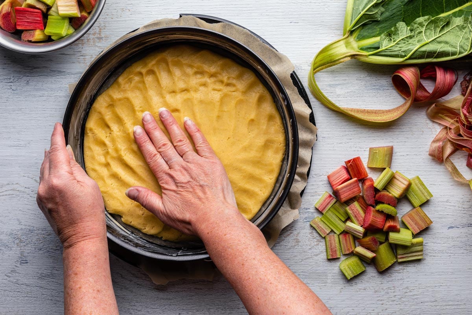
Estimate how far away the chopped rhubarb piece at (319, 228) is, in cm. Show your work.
Endpoints: (313, 219), (327, 234)
Actual size ≈ 2.7 cm
Size in the image = √((327 - 313)² + (234 - 219)²) = 21 px
Focal length ≈ 720 px
Distance from the camera = focal length × actual size / size in the image = 720 × 2.7 / 21 = 92.6 cm
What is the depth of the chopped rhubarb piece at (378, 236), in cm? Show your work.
Endpoints: (367, 231), (385, 240)
Actual size ≈ 2.6 cm
Size in the image = √((385 - 367)² + (240 - 231)²) = 20 px
Distance from the camera = focal length × actual size / size in the image = 720 × 2.6 / 20 = 93.6 cm
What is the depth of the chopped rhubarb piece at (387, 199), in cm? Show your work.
Endpoints: (375, 194), (397, 201)
Actual size ≈ 3.0 cm
Size in the image = √((397 - 375)² + (201 - 194)²) = 23 px
Distance from the camera = focal length × actual size / size in the image = 720 × 3.0 / 23 = 93.9 cm
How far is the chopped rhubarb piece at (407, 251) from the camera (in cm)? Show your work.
Endpoints: (395, 249), (423, 249)
Actual size ≈ 3.6 cm
Size in the image = 423 - 395 = 28 px
Distance from the camera = focal length × actual size / size in the image = 720 × 3.6 / 28 = 92.6 cm
